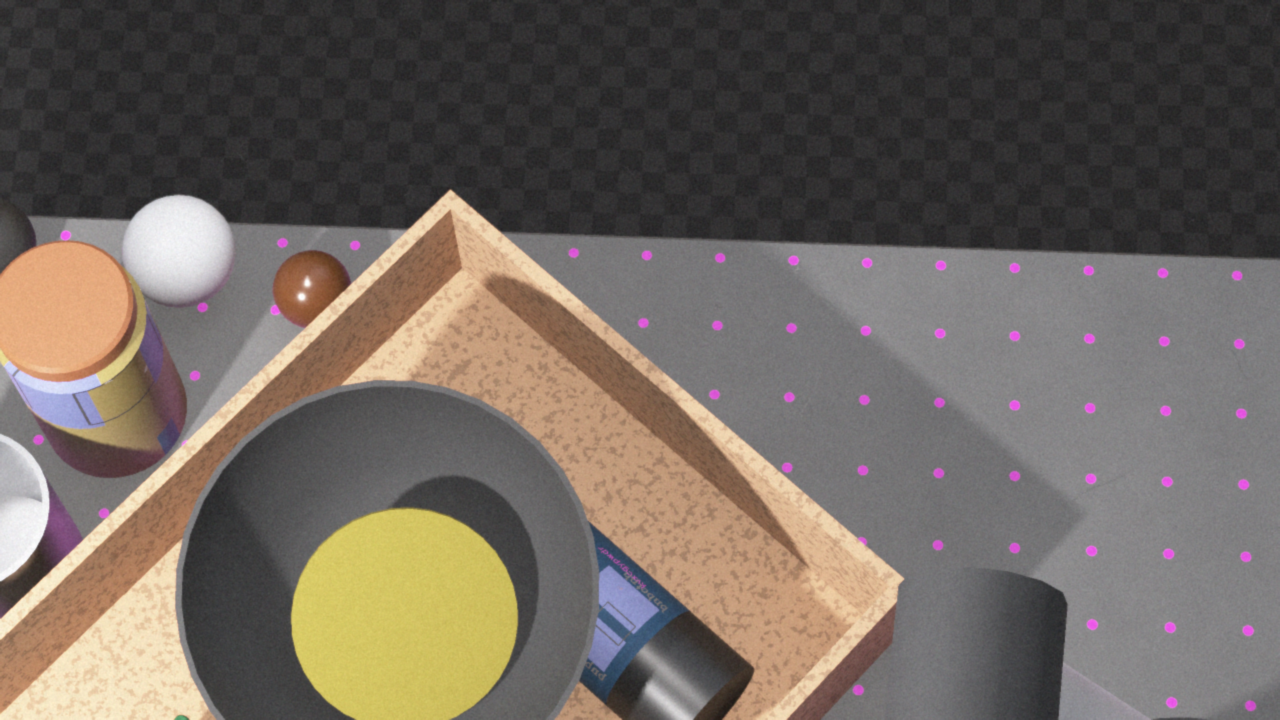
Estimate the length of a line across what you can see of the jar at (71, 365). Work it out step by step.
Physical size ≈ 7.1 cm
Opposite edges: (18, 390), (157, 327)
Size in the image = √((157 - 18)² + (390 - 327)²) = 153 px
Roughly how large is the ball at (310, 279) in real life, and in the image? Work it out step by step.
Physical size ≈ 3.9 cm
Opposite edges: (279, 311), (333, 256)
Size in the image = √((333 - 279)² + (311 - 256)²) = 77 px
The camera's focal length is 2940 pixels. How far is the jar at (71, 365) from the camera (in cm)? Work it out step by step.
Depth = focal length × physical size / size in the image = 2940 × 7.1 / 153 = 136.4 cm
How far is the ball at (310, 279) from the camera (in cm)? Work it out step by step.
Depth = focal length × physical size / size in the image = 2940 × 3.9 / 77 = 148.9 cm
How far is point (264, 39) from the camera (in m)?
2.479
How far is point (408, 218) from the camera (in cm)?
241.3
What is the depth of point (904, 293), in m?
1.498
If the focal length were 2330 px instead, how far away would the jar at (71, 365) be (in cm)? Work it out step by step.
Depth = focal length × physical size / size in the image = 2330 × 7.1 / 153 = 108.1 cm
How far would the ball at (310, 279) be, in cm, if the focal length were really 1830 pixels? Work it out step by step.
Depth = focal length × physical size / size in the image = 1830 × 3.9 / 77 = 92.7 cm
